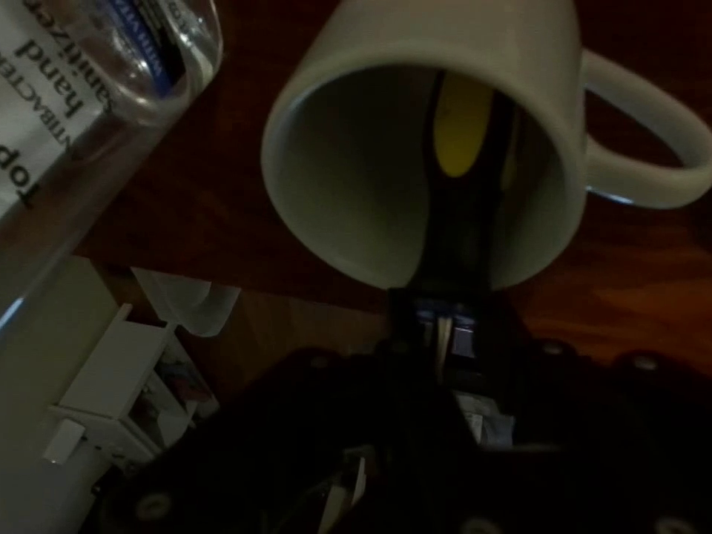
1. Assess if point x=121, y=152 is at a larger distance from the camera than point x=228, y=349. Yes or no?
no
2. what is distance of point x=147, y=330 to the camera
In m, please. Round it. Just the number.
2.6
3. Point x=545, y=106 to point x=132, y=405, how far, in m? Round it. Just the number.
2.6
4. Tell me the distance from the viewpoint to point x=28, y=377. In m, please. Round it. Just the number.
2.2
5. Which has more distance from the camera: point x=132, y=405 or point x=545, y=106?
point x=132, y=405
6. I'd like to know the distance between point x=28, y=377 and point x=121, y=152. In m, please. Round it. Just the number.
2.4
